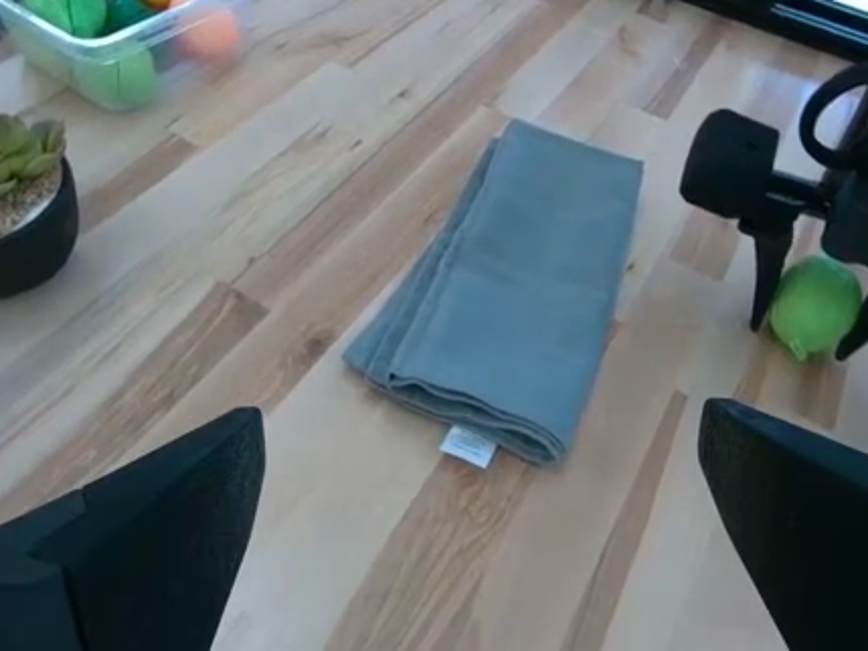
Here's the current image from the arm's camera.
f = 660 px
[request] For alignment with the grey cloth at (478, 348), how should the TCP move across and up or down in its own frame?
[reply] 2.1 cm to the right, 8.2 cm down
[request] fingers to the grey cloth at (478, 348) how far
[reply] 24.8 cm
